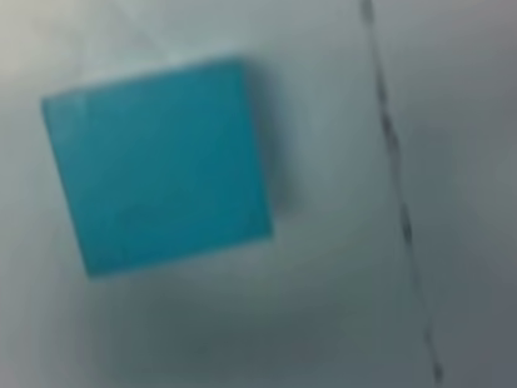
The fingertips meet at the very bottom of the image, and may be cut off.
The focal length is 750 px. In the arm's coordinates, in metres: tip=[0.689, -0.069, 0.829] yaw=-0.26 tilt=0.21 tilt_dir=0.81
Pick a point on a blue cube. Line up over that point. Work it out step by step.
Blue cube: pixel (157, 154)
Going straight down, the gripper lands at: (197, 249)
Offset right in the image ≈ -0.011 m
Offset up in the image ≈ 0.029 m
Image right, in the arm's axes = (cos(yaw), sin(yaw)) = (cos(-0.26), sin(-0.26)) = (0.966, -0.257)
Image up, in the arm's axes = (-sin(yaw), cos(yaw)) = (0.257, 0.966)
Move = offset right · image right + offset up · image up = -0.011 · (0.966, -0.257) + 0.029 · (0.257, 0.966) = (-0.003, 0.031) m
Goal = tip + move = (0.689, -0.069) + (-0.003, 0.031) = (0.686, -0.038) m
Length of the move = √((-0.003)² + 0.031²) = 0.031 m
Already lined up (within 0.02 m)? 0.031 ≥ 0.02, so no
